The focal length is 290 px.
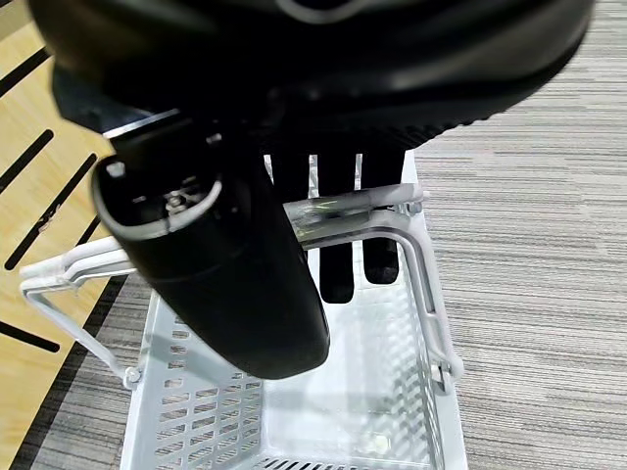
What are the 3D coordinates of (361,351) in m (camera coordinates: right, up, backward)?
(0.075, -0.161, -0.447)

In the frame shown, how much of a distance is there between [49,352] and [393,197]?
72.2cm

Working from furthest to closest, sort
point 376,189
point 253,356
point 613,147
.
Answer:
1. point 613,147
2. point 376,189
3. point 253,356

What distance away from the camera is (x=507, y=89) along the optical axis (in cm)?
5.3

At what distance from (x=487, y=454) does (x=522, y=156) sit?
2.678 feet

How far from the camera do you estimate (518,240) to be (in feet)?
2.40

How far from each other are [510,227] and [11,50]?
1.07 meters

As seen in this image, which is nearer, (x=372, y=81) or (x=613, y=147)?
(x=372, y=81)

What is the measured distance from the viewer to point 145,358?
0.24 metres

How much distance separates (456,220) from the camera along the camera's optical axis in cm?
79.2

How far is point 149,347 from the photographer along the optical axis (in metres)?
0.24

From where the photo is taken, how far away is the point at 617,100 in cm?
98.7

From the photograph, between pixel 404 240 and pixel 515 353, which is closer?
pixel 404 240

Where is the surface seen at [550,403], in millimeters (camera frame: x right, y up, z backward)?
(428, -287, -527)

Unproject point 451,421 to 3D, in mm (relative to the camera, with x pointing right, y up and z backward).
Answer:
(107, -136, -227)

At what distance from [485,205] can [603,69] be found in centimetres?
90.8

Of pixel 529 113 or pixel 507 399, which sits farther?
pixel 529 113

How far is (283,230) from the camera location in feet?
0.20

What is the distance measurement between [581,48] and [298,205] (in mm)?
1779

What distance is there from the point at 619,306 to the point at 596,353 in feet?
0.43

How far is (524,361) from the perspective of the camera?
573mm

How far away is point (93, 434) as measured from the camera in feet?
1.97

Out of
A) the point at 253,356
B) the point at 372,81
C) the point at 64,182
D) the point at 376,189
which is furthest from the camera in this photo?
the point at 64,182
